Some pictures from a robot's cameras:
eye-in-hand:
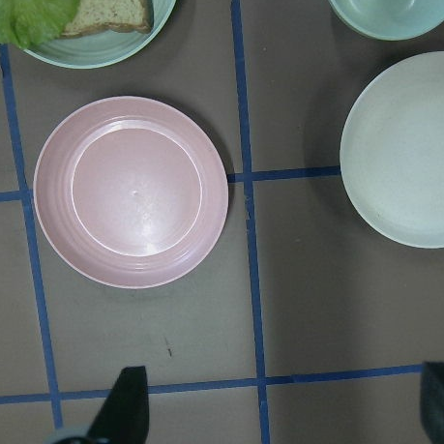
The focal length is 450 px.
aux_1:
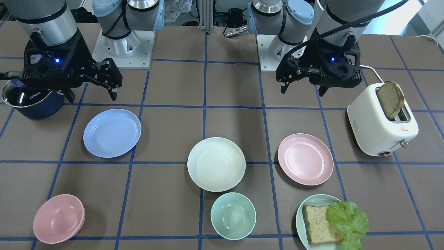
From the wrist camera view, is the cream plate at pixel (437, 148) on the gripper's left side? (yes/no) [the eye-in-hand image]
No.

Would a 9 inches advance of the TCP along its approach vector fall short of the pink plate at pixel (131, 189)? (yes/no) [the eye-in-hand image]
Yes.

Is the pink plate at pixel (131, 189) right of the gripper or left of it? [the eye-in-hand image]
left

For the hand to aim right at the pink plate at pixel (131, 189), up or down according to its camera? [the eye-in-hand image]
up

